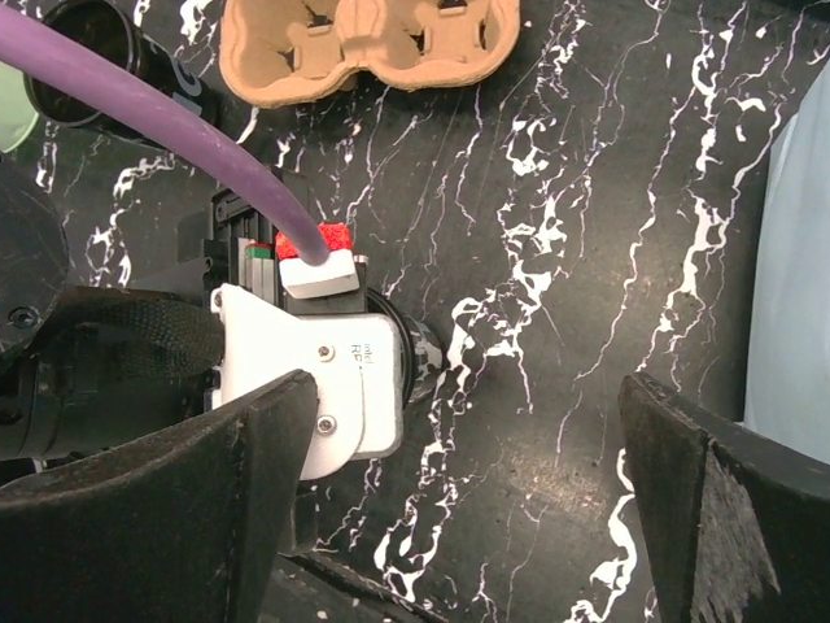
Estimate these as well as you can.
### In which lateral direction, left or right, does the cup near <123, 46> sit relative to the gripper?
left

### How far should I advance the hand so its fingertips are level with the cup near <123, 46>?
30.4 cm

